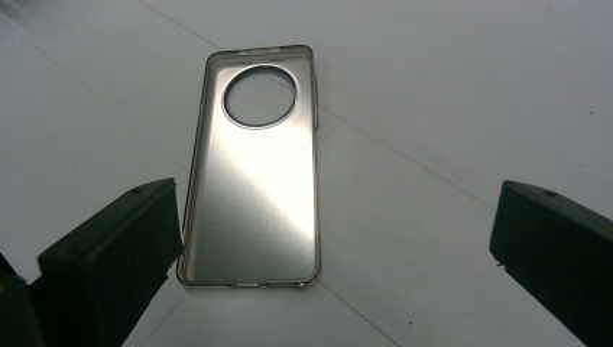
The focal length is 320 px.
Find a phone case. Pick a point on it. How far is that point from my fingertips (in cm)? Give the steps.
Where the fingertips would meet: at (330, 191), depth ~ 11.2 cm
Phone case: at (258, 174), depth ~ 20.3 cm
Ahead = object depth - fingertip depth = 20.3 - 11.2 = 9.1 cm
Right of the fingertips ~ -4.0 cm
Down from the fingertips ~ -0.6 cm
Straight-line distance = sqrt(ahead**2 + right**2 + down**2) = sqrt(9.1**2 + (-4.0)**2 + (-0.6)**2) = 10.0 cm
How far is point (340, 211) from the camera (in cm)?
18.8
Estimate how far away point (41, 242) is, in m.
0.196
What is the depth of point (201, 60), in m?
0.252
